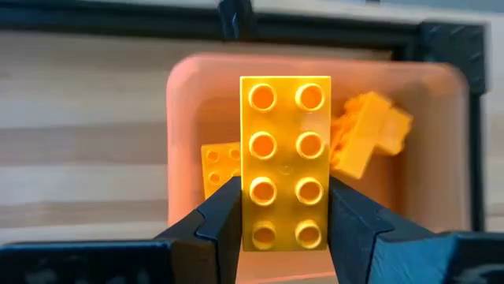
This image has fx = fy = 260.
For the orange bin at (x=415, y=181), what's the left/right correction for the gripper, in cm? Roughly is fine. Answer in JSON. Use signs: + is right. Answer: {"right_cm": 12}
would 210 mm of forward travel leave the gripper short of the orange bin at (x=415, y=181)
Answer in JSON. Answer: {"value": false}
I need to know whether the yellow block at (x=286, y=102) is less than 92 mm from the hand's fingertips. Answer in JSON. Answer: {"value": true}
